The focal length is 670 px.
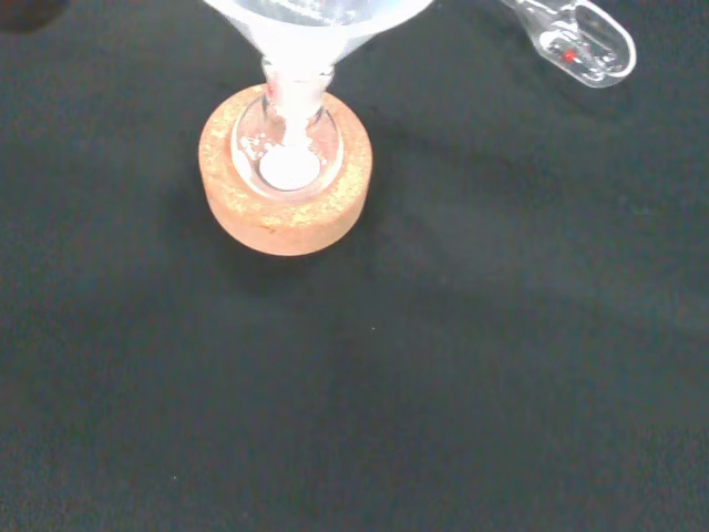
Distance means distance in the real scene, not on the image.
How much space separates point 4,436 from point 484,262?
0.222 meters

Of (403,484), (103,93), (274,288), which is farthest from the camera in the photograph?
(103,93)

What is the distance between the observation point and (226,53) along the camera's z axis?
0.359 m

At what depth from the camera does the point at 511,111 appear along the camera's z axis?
36.5 centimetres

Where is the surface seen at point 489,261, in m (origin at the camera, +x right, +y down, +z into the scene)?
(0.064, -0.003, 0.329)

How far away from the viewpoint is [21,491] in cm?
26.9

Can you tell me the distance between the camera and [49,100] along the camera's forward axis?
337 mm

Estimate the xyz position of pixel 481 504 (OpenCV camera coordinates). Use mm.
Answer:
(52, 100, 286)

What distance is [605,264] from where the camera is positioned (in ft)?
1.101

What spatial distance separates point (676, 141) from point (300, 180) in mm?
212

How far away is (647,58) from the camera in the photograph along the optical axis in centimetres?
39.0

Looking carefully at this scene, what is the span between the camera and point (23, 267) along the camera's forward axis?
0.994 feet

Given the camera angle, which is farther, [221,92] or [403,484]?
[221,92]

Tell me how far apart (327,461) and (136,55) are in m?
0.226

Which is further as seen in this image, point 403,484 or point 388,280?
point 388,280

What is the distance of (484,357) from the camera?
311 millimetres

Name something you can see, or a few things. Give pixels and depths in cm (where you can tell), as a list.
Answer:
- translucent white funnel (315, 23)
- cork ring (286, 201)
- small round-bottom flask (288, 144): 28.5 cm

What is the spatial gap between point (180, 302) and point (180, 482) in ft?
0.255
